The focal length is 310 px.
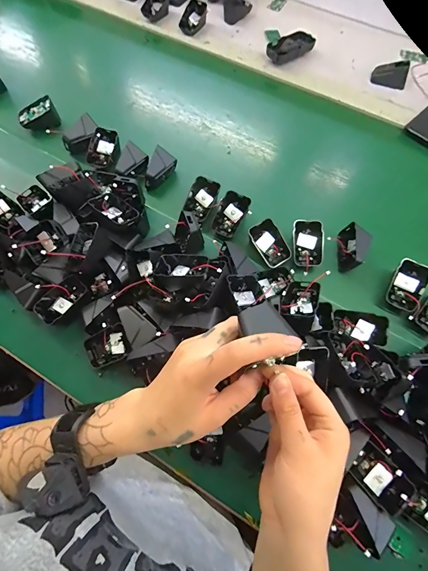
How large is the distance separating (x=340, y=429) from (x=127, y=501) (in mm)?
248

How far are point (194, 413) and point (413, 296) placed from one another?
1.212 feet

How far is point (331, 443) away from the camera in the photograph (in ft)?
0.770

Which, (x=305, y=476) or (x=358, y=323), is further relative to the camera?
(x=358, y=323)

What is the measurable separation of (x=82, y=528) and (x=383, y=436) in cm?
33.1

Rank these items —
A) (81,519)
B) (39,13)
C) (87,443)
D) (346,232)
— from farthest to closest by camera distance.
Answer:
(39,13) > (346,232) > (87,443) > (81,519)

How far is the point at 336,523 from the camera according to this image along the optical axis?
1.080ft

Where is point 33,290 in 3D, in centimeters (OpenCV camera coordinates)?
(-24.7, 0.6, 41.9)

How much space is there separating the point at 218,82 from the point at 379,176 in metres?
0.425

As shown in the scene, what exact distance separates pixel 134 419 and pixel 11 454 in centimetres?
14.2

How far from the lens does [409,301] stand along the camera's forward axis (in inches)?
17.36

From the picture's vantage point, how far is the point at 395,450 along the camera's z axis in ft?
1.171

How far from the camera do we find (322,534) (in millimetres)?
220

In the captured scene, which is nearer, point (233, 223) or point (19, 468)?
point (19, 468)

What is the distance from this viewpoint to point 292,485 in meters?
0.221

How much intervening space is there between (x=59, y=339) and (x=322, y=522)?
0.383 m

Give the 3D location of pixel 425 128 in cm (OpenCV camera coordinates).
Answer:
(39.8, -29.6, 57.7)

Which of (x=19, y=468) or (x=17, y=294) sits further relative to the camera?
(x=17, y=294)

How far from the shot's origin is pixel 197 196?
50.2 centimetres

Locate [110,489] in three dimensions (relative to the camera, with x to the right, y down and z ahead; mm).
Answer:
(-114, 223, 335)

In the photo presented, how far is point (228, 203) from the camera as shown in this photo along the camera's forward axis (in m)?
0.493

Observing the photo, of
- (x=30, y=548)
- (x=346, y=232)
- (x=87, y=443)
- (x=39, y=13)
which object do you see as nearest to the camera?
(x=30, y=548)

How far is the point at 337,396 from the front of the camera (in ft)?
1.147
